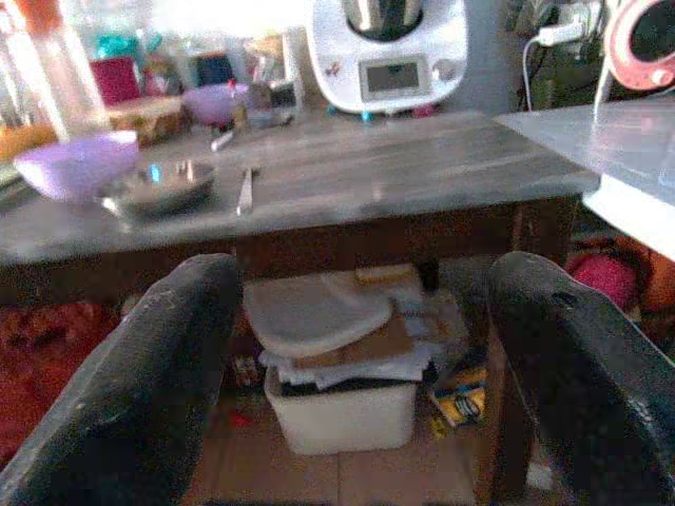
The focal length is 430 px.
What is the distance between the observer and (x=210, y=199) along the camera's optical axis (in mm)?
482

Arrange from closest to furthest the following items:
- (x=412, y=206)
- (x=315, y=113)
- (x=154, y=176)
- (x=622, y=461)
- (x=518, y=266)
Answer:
1. (x=622, y=461)
2. (x=518, y=266)
3. (x=412, y=206)
4. (x=154, y=176)
5. (x=315, y=113)

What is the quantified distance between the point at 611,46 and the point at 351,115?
0.430 meters

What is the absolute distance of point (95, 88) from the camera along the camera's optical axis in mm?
663

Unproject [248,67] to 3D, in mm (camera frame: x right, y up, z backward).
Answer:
(-213, 426, -962)

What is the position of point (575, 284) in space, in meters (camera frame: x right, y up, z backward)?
(0.044, -0.005, -0.080)

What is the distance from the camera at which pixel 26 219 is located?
0.496 meters

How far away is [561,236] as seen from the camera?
1.503ft

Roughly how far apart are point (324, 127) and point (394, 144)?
196mm

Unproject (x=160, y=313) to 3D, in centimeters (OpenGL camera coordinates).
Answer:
(-2.9, -0.9, -6.9)

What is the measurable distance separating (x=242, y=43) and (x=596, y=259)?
0.894 metres

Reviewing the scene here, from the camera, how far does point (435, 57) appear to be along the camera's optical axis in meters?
0.750

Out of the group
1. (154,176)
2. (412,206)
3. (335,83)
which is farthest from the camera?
(335,83)

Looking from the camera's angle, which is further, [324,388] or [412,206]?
[324,388]

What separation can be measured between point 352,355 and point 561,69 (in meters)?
0.694

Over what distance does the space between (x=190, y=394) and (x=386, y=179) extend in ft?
1.401

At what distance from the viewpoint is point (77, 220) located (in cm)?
47.3

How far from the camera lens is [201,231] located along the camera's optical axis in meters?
0.430

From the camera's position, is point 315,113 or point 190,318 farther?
point 315,113

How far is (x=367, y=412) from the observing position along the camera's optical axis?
895mm

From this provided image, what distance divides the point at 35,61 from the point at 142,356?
754 millimetres

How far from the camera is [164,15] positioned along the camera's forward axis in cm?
91.0

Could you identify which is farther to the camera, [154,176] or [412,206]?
[154,176]
